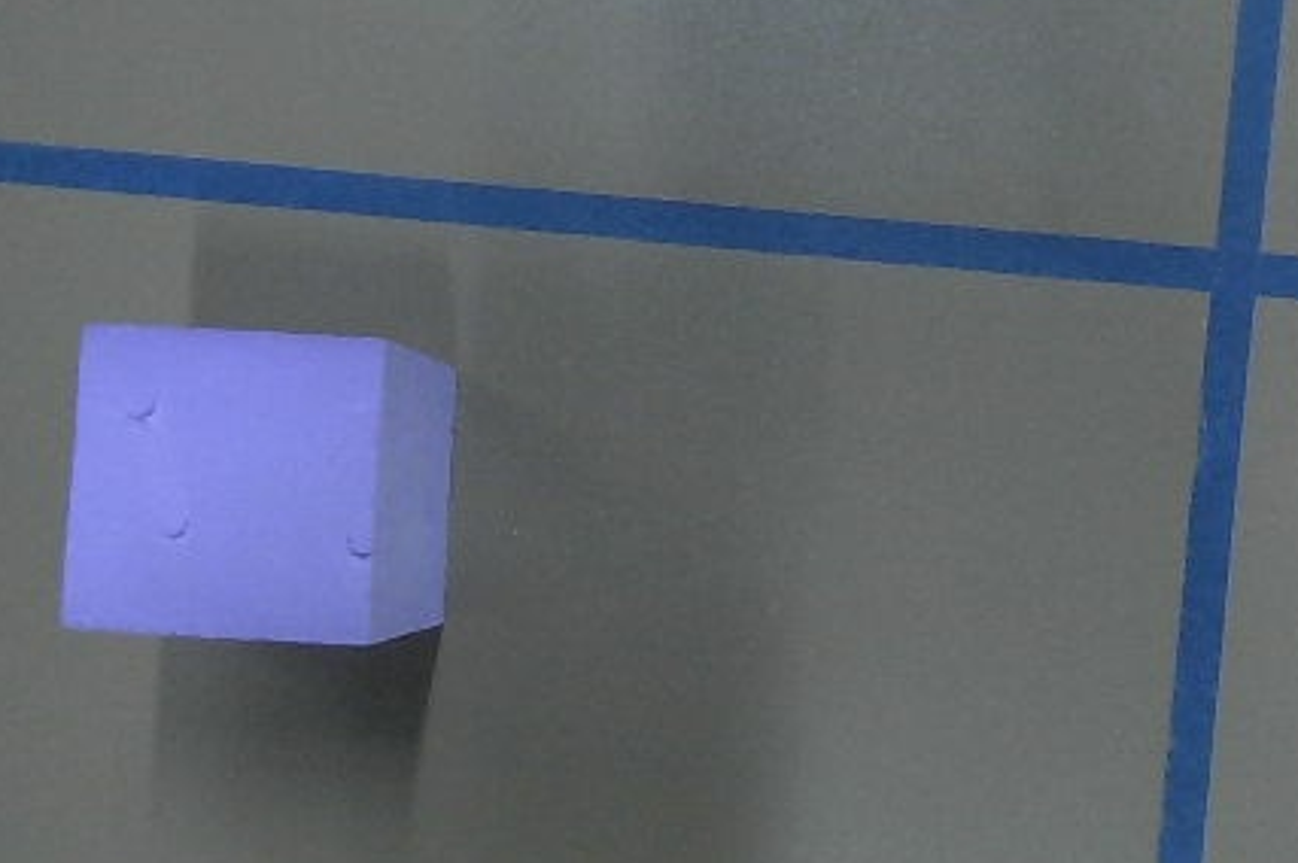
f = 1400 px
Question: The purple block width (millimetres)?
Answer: About 80 mm.

